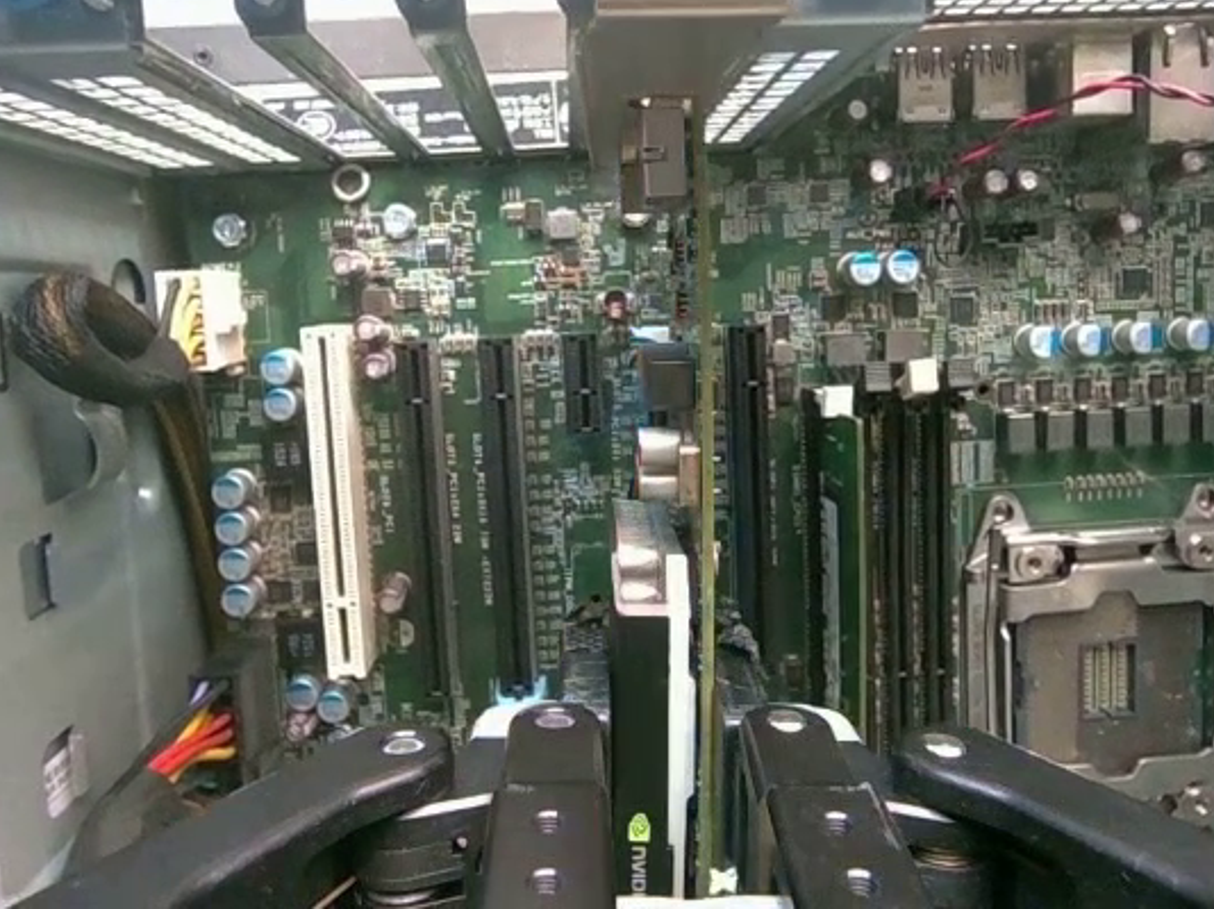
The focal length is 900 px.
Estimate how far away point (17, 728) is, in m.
0.16
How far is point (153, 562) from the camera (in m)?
0.21
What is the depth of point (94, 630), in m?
0.18
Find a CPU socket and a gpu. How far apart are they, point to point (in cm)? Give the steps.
CPU socket: at (1103, 660), depth ≈ 23.6 cm
Gpu: at (653, 660), depth ≈ 12.1 cm
Offset in the image plane ≈ 13.1 cm
Depth offset = 23.6 - 12.1 = 11.5 cm
Total distance = sqrt(offset in the image plane^2 + depth offset^2) = sqrt(13.1^2 + 11.5^2) = 17.4 cm
